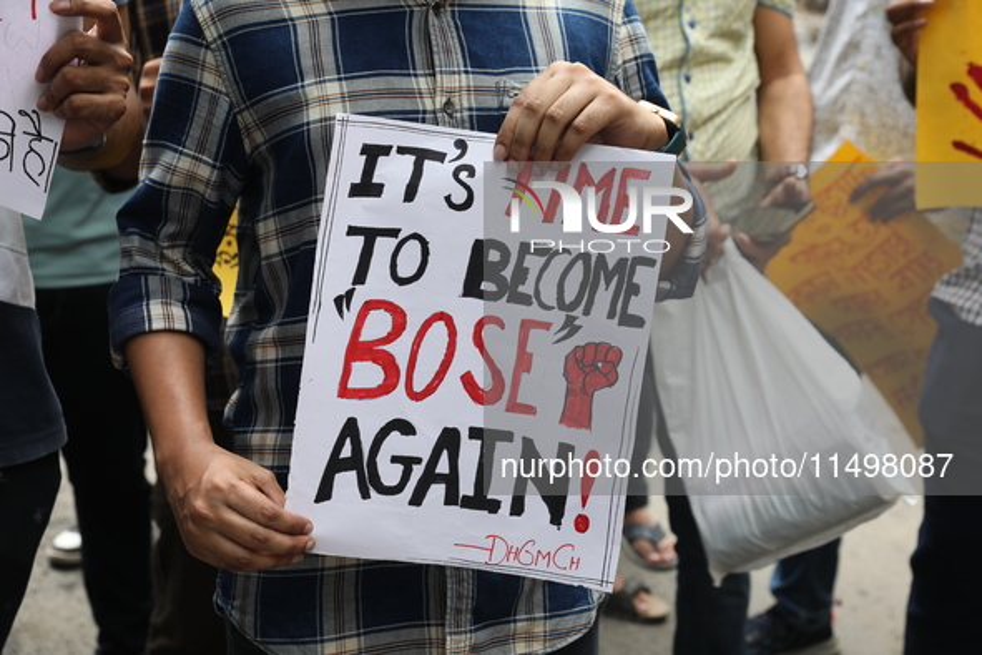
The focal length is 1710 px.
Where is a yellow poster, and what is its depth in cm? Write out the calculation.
Position in the image: (868, 280)
Edges: (824, 167), (921, 436)
Apparent size = √((921 − 824)² + (436 − 167)²) = 286 px
True size ≈ 35.3 cm
Depth = focal length × true size ÷ apparent size = 1710 × 35.3 ÷ 286 = 211.1 cm
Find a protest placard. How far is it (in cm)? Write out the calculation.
Position in the image: (474, 353)
Edges: (454, 562), (491, 137)
Apparent size = √((491 − 454)² + (562 − 137)²) = 427 px
True size ≈ 37.7 cm
Depth = focal length × true size ÷ apparent size = 1710 × 37.7 ÷ 427 = 151.0 cm
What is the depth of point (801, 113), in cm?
240.3
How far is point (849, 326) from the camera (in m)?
2.11
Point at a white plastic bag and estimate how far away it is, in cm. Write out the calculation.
Position in the image: (765, 421)
Edges: (708, 271), (811, 544)
Apparent size = √((811 − 708)² + (544 − 271)²) = 292 px
True size ≈ 35.4 cm
Depth = focal length × true size ÷ apparent size = 1710 × 35.4 ÷ 292 = 207.3 cm
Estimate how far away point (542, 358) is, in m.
1.53
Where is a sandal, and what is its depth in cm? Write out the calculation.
Position in the image: (628, 605)
Edges: (607, 597), (670, 610)
Apparent size = √((670 − 607)² + (610 − 597)²) = 64 px
True size ≈ 10.9 cm
Depth = focal length × true size ÷ apparent size = 1710 × 10.9 ÷ 64 = 291.2 cm
